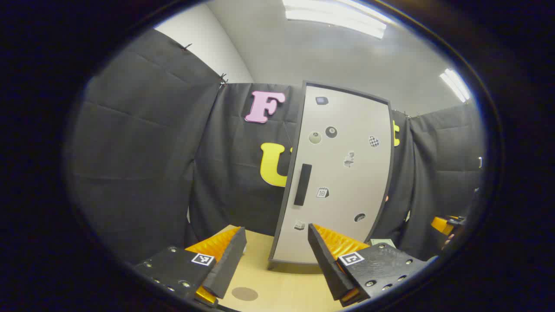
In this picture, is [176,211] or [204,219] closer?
[176,211]

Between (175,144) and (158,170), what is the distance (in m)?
0.241

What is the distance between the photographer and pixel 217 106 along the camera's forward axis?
1.034 metres

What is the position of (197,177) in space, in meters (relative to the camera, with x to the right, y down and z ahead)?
(-0.621, 0.165, 0.944)

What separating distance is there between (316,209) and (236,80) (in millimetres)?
2115

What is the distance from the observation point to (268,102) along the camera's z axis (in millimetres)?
1048

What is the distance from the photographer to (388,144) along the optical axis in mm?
403

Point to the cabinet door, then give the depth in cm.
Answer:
(335, 173), 42.6 cm

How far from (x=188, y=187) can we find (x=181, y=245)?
603mm

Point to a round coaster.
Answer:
(244, 293)

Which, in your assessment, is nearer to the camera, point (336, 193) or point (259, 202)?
point (336, 193)

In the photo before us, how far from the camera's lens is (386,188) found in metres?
0.376

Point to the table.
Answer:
[281, 285]

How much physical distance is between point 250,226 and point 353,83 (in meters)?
2.609

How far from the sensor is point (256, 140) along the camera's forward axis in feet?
3.274

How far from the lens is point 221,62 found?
1242 mm

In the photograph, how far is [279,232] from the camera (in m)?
0.453

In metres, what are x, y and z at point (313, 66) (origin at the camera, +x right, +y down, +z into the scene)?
(0.578, -1.633, 1.660)

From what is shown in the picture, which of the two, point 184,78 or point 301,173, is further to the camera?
point 184,78

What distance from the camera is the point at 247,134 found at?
1.008 metres
